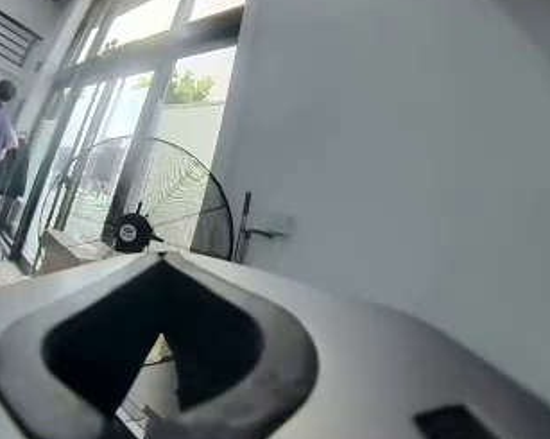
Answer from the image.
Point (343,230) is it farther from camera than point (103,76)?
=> No.
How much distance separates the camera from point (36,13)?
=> 3.08 m.
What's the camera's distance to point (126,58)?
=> 2.32 m.
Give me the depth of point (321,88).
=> 1.15 m.
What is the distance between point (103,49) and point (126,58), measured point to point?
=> 1.12 m.
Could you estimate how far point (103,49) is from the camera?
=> 2.80 m.
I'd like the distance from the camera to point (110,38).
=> 2.79 m.
